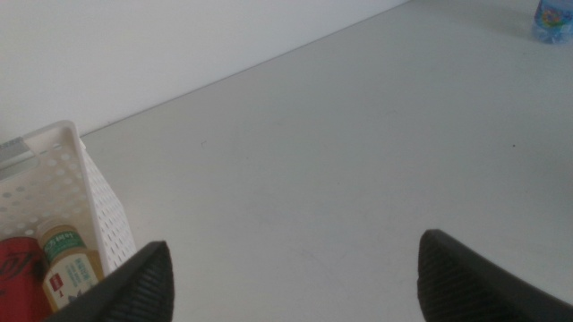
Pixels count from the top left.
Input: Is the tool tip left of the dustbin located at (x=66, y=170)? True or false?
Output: false
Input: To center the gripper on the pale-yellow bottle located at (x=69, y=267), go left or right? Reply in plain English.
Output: Relative to the end effector, the pale-yellow bottle located at (x=69, y=267) falls on the left.
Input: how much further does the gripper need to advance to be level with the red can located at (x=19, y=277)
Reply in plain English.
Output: The along-axis distance from the fingertips to the red can located at (x=19, y=277) works out to 24.1 cm.
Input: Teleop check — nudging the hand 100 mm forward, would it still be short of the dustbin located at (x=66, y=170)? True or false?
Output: true
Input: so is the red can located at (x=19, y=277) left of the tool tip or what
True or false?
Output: true
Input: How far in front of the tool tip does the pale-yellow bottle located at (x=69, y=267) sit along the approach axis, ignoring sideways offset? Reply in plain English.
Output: Ignoring sideways offset, the pale-yellow bottle located at (x=69, y=267) is ahead of the fingertips along the tool axis by 23.6 cm.
